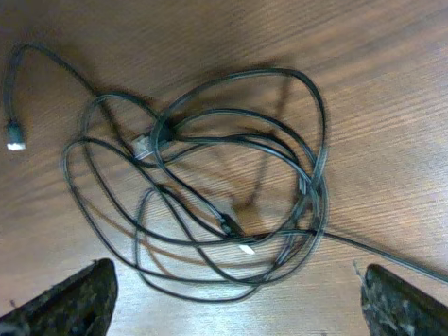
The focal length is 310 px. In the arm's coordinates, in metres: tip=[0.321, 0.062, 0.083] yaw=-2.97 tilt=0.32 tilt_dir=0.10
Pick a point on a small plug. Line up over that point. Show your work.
Small plug: at (16, 145)
Spot straight below the gripper: (294, 165)
Offset right in the image ≈ -0.230 m
Offset up in the image ≈ -0.015 m, after correcting for the viewing angle (in raw pixels, the point is above the landing spot)
Image right, in the arm's axes = (cos(yaw), sin(yaw)) = (cos(-2.97), sin(-2.97)) = (-0.985, -0.171)
Image up, in the arm's axes = (-sin(yaw), cos(yaw)) = (0.171, -0.985)
Move = offset right × image right + offset up × image up = -0.230 × (-0.985, -0.171) + (-0.015) × (0.171, -0.985) = (0.224, 0.054) m
New position = tip + move = (0.321, 0.062) + (0.224, 0.054) = (0.545, 0.116) m
Distance to move = √(0.224² + 0.054²) = 0.230 m
Lined up before moving (within 0.02 m)? 0.230 ≥ 0.02, so no
